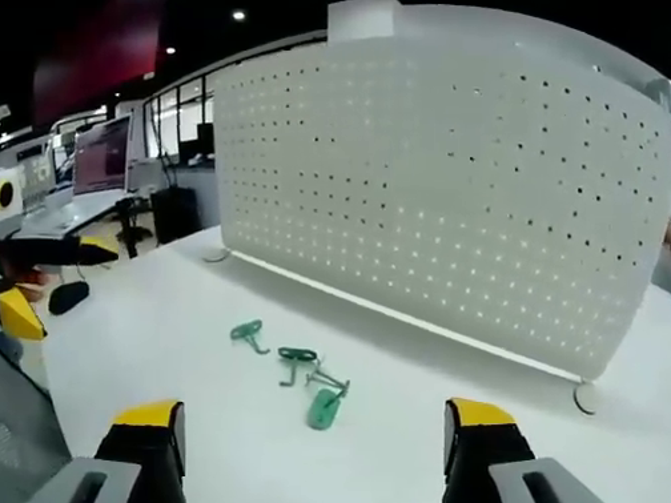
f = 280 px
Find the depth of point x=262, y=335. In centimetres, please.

Around 33.7 cm.

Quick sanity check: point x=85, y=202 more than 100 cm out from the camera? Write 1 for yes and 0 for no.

0

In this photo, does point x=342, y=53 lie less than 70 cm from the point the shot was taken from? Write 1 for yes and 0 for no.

1

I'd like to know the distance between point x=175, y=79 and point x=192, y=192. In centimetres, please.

Around 402.2 cm.

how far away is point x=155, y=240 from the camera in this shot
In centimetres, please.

Around 267.8 cm.

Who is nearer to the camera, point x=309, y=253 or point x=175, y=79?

Point x=309, y=253.

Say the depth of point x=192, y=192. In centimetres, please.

Around 231.3 cm.

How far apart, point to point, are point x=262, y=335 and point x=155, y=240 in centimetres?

Around 303.2 cm.

